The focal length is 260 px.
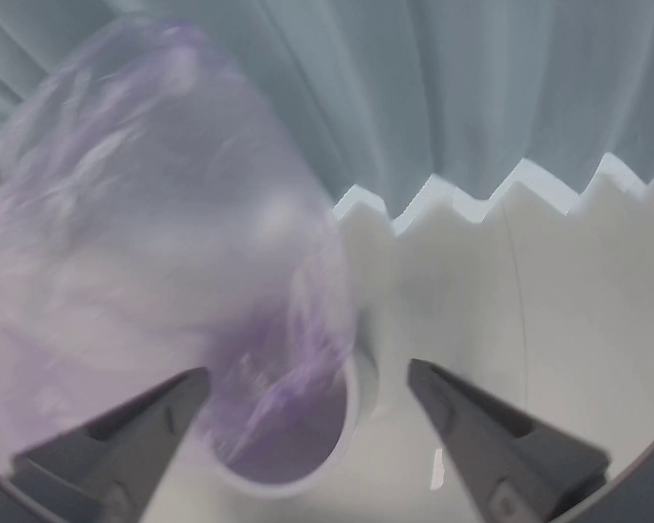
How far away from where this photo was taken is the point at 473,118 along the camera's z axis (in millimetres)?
305

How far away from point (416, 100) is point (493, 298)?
0.34m

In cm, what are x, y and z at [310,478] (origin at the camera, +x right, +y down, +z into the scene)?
(-1.4, 21.4, 21.1)

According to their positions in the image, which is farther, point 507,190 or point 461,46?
point 507,190

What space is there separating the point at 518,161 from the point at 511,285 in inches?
8.62

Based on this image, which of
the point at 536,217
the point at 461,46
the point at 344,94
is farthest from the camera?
the point at 536,217

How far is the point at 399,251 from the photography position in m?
0.50

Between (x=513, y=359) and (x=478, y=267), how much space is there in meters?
0.16

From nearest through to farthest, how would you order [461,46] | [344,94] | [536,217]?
[461,46] → [344,94] → [536,217]

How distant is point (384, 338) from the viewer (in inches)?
17.60

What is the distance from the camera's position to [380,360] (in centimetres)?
43.5

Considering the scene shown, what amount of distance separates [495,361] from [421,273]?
19.7cm

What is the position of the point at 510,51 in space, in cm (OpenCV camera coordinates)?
(20.0, -21.7, 18.7)

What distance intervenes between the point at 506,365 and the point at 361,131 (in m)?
0.42

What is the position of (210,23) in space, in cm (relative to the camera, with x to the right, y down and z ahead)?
(-14.3, -29.7, 22.5)

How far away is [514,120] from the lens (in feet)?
0.92

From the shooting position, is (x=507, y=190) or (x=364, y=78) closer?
(x=364, y=78)

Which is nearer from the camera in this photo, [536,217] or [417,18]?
[417,18]

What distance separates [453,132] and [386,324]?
1.130ft

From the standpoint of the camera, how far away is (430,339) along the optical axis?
1.355 feet

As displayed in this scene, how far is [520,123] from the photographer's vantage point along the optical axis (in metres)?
0.29

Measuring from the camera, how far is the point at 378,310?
0.47 m

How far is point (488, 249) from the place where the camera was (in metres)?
0.42
